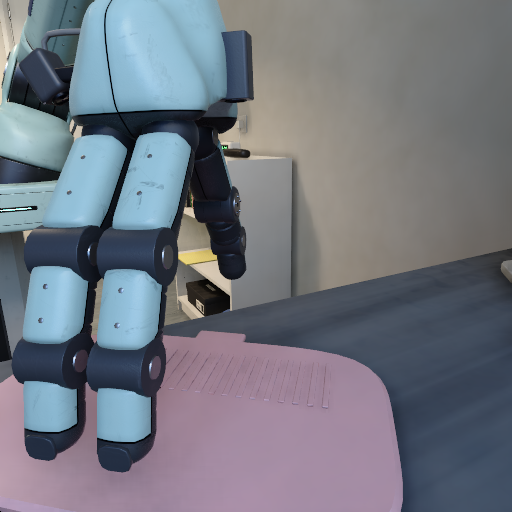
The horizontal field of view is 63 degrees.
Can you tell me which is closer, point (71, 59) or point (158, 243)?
point (158, 243)

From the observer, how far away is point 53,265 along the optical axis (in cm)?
15.7

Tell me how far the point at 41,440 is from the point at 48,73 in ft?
0.61

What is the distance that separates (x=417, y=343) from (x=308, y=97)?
4.780 ft

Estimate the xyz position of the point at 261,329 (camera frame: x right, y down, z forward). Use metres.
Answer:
(0.005, 0.061, 0.345)

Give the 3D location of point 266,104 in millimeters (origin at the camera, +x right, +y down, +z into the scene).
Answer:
(48, -690, 1882)

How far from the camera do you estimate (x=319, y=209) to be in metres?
1.64

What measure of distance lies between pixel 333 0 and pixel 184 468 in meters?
1.59

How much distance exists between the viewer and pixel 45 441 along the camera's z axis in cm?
15.1

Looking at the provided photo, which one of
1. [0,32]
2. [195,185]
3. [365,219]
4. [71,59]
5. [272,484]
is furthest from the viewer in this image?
[0,32]

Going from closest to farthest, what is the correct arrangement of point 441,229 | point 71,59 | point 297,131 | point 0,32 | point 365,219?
point 71,59 < point 441,229 < point 365,219 < point 297,131 < point 0,32

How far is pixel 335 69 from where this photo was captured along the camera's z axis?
144.7cm

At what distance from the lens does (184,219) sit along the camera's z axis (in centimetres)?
240.1

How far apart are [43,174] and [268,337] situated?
2.038 feet

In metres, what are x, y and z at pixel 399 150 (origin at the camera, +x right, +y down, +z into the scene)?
(0.434, -0.319, 1.250)

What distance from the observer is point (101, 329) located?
0.15m

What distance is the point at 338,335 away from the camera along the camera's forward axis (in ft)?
1.09

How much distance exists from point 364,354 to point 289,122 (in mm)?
1573

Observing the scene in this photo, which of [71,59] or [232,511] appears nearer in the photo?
[232,511]

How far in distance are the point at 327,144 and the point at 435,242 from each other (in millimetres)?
577

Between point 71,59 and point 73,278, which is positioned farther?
point 71,59

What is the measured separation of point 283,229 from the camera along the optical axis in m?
1.80

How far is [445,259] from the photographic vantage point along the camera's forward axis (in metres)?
1.16
